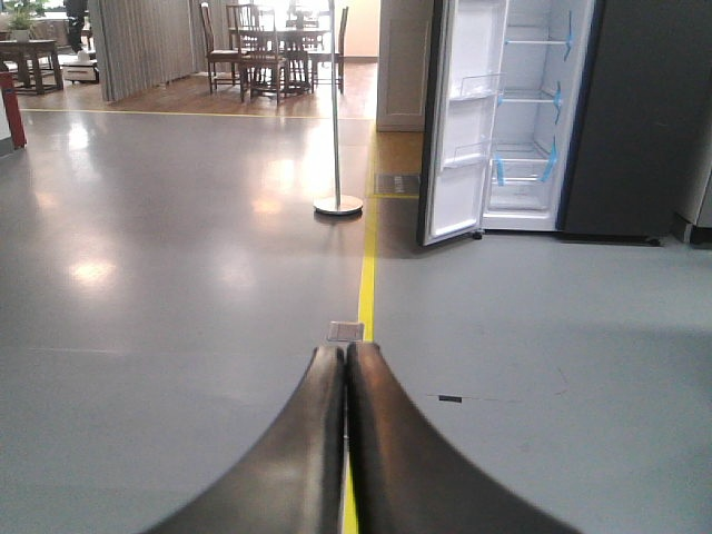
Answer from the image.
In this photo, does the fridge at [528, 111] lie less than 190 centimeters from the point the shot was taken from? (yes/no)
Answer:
No
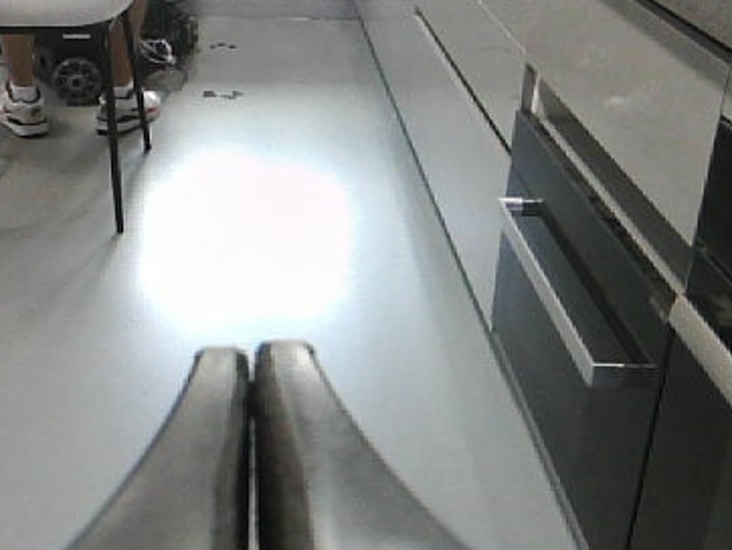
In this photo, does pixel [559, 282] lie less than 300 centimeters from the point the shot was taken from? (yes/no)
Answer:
Yes
